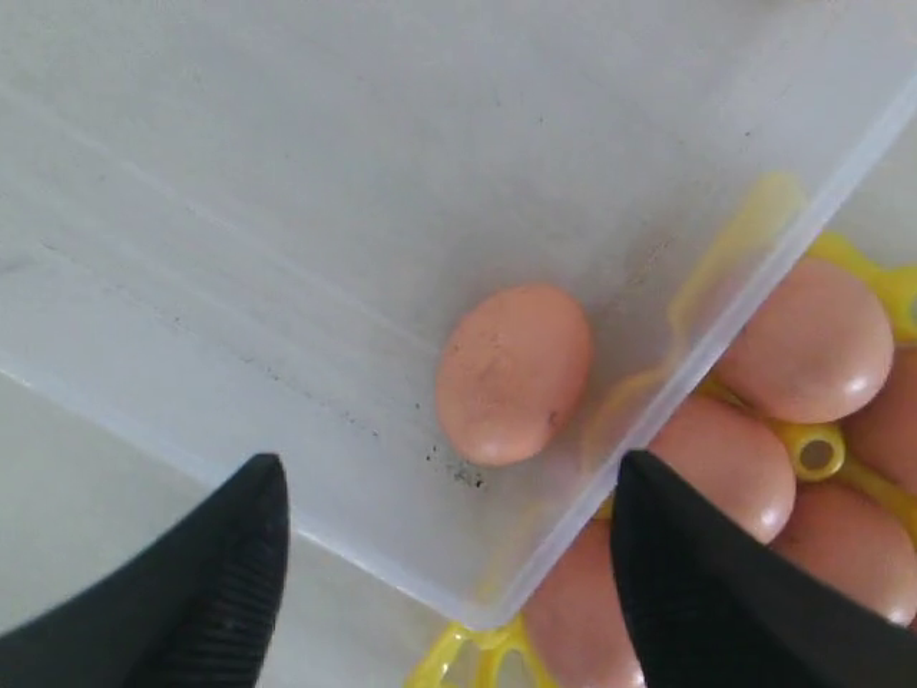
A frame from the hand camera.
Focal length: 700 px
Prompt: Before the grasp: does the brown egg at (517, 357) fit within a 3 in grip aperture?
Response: yes

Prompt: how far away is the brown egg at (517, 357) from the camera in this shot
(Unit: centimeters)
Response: approx. 18.7 cm

